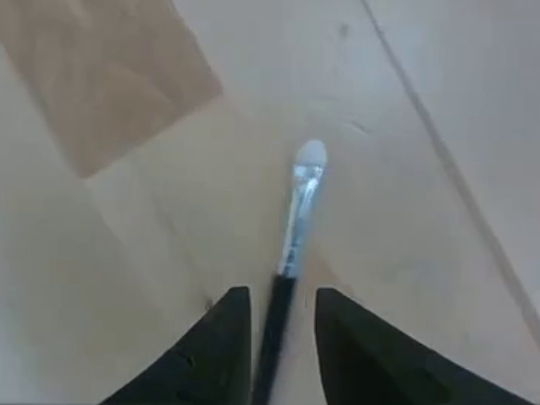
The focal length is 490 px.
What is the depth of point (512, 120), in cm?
13.0
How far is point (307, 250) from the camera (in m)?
0.134
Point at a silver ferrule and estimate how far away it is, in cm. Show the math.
Pixel: (305, 175)
Opposite edges: (292, 276), (309, 165)
Size in the image = √((309 - 292)² + (276 - 165)²) = 112 px
Physical size ≈ 3.1 cm
Depth = focal length · physical size / size in the image = 490 · 3.1 / 112 = 13.6 cm
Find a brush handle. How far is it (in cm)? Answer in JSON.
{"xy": [283, 286], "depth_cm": 13.5}
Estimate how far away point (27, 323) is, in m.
0.137
